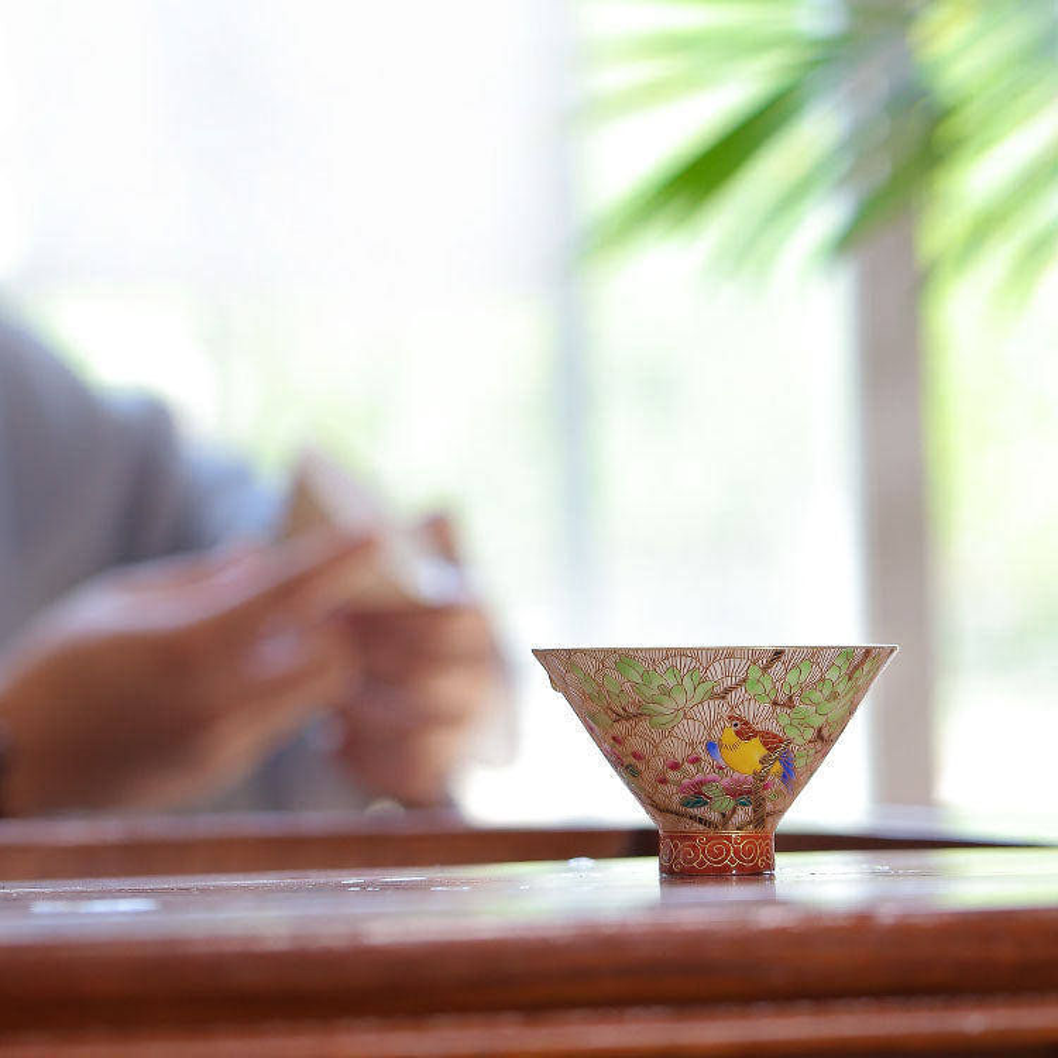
Q1. What would a ruler say the teacup rim is, lengthwise (millimetres)? Format: JSON
A1. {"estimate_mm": 79}

Q2. Can you estimate how long the teacup foot ring is (millimetres)? Format: JSON
A2. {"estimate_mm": 25}

Q3. Report the depth value at the teacup foot ring. Answer in millimetres. Format: JSON
A3. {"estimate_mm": 510}

